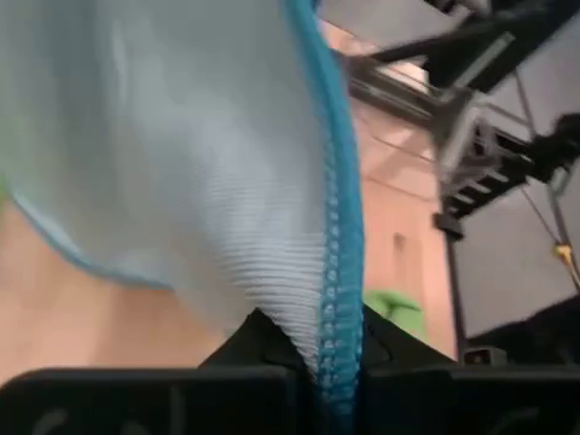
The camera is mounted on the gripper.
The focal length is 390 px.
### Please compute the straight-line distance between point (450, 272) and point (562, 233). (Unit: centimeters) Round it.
215 cm

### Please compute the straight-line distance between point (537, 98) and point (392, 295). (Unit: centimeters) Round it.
289 cm

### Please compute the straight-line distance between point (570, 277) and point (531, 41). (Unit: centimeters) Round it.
202 cm

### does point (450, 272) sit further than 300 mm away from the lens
Yep

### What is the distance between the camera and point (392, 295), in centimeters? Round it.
47 cm

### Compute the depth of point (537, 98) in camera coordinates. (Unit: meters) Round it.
2.74 m

